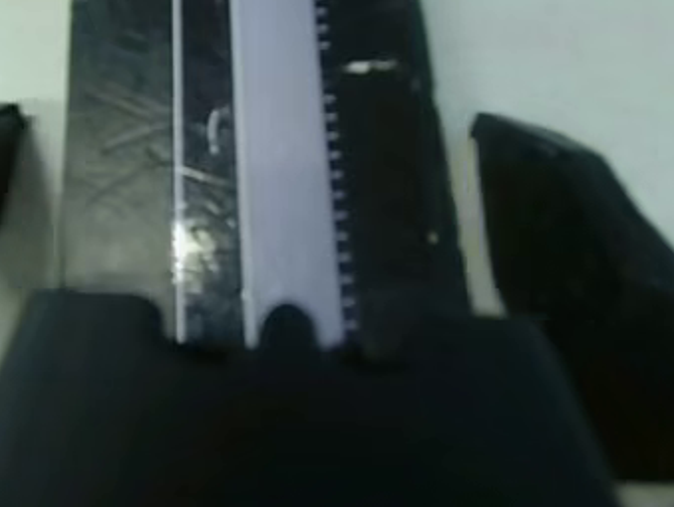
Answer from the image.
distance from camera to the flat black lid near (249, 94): 8.8 cm.
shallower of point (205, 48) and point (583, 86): Point (205, 48).
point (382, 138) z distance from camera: 9.1 cm.
